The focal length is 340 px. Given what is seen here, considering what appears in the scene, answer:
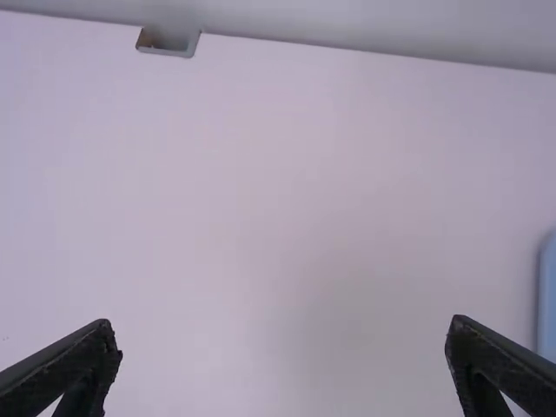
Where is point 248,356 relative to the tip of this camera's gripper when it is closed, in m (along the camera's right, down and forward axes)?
(-0.025, 0.076, 0.166)

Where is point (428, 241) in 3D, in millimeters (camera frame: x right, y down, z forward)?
(120, 24, 272)

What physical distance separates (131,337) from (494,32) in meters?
0.405

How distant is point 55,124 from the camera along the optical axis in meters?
0.331

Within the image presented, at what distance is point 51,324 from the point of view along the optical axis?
28.0cm

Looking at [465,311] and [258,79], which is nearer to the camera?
[465,311]

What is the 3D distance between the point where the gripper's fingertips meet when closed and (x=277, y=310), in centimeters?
17.8

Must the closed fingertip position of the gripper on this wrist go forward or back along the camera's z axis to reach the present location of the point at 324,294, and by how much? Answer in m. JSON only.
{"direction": "forward", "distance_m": 0.173}

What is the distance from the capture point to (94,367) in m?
0.085

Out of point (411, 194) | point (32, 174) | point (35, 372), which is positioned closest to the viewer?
point (35, 372)

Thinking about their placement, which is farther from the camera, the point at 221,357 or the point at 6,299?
the point at 6,299

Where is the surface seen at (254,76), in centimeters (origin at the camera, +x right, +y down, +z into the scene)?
(-2.4, -13.1, 32.6)

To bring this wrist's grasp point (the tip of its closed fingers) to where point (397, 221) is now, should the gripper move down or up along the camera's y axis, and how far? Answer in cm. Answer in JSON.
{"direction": "up", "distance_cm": 2.8}

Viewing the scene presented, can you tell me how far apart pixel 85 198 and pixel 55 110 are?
0.104 m

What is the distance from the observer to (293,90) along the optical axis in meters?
0.319

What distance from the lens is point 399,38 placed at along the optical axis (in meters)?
0.326

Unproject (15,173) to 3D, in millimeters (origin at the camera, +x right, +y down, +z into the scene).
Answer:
(-251, -37, 321)

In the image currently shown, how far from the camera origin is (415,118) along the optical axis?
0.987 ft

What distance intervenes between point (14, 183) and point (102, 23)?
189 mm

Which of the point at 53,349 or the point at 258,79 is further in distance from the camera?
the point at 258,79

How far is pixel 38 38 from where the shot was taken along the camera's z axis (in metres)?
0.362

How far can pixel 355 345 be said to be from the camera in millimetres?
257

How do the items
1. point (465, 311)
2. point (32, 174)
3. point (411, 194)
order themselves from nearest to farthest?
point (465, 311) → point (411, 194) → point (32, 174)

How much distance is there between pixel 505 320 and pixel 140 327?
0.926 ft

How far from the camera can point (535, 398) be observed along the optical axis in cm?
6.3

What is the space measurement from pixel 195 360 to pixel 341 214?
164mm

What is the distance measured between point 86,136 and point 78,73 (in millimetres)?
75
